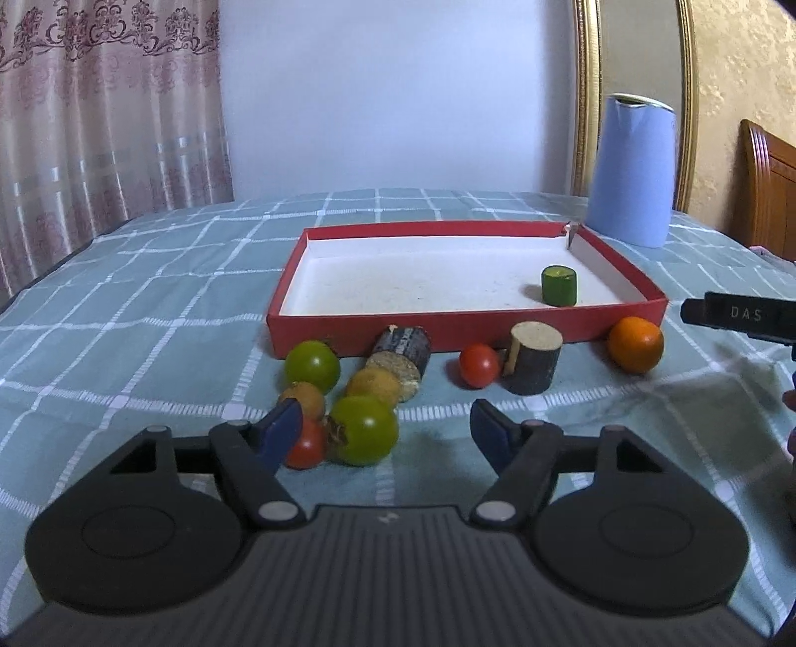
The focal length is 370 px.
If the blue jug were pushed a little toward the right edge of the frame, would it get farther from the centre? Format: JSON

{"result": "yes"}

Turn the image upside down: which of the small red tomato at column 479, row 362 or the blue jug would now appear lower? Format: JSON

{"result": "the blue jug"}

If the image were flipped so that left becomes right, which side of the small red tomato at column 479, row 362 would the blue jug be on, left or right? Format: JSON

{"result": "left"}

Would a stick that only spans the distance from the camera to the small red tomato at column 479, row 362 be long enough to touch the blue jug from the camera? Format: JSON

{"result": "no"}

